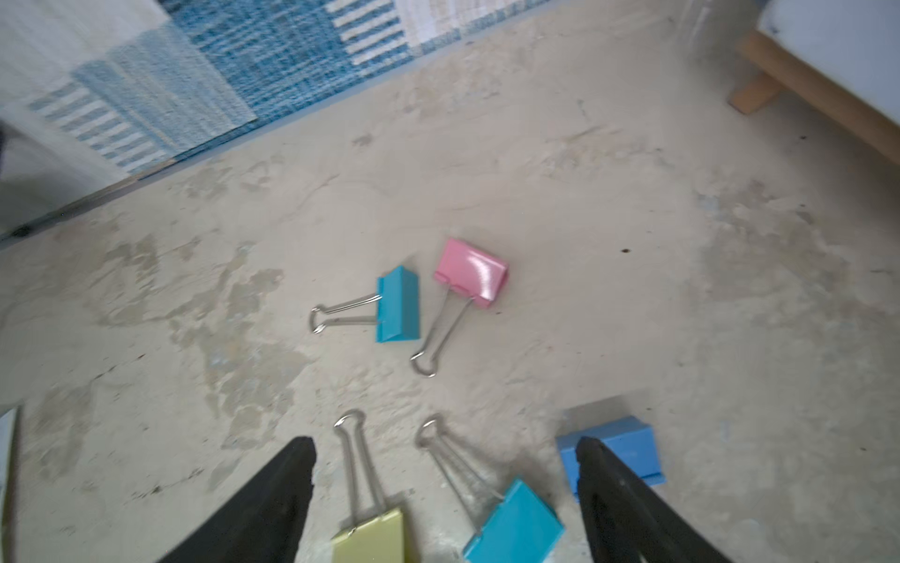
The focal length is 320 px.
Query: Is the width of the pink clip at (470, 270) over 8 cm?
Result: No.
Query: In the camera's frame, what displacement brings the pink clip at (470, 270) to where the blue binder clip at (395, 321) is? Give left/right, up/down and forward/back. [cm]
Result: 5.6 left, 3.5 down, 0.1 back
